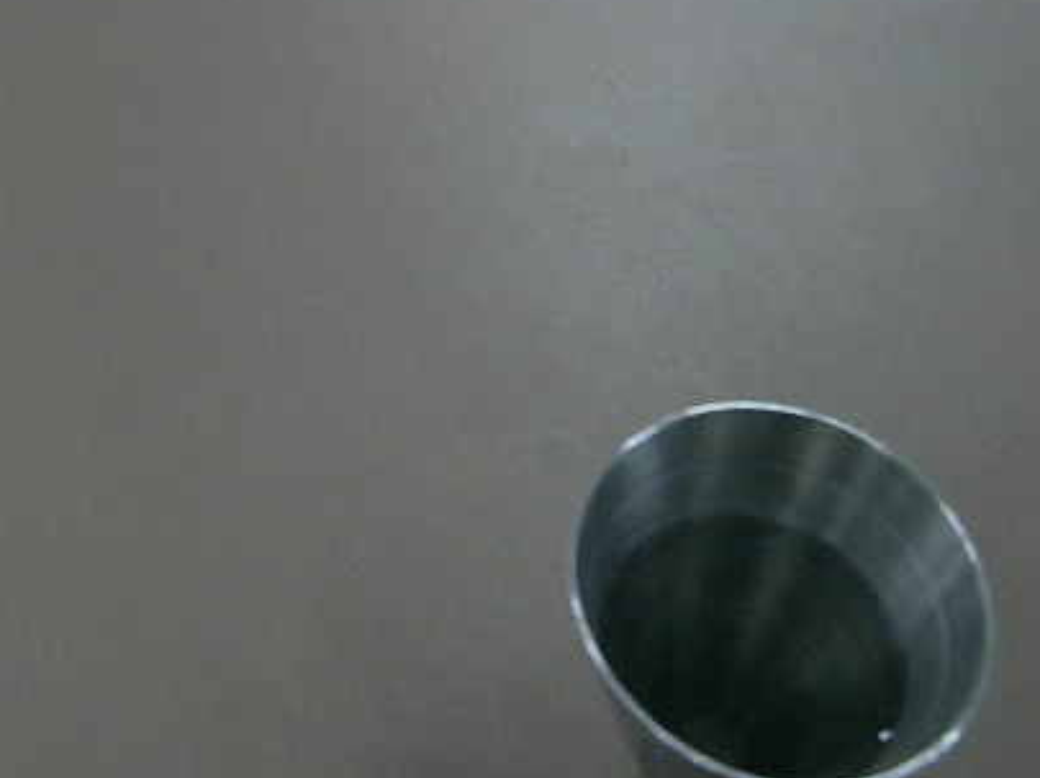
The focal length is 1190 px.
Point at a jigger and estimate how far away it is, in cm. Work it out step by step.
Pixel: (784, 614)
Edges: (597, 668), (972, 541)
Span in the image = √((972 − 597)² + (668 − 541)²) = 396 px
Real span ≈ 5.0 cm
Distance from the camera = focal length × real span / span in the image = 1190 × 5.0 / 396 = 15.0 cm
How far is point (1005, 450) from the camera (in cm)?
30.1
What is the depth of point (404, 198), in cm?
33.7
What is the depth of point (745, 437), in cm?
15.1
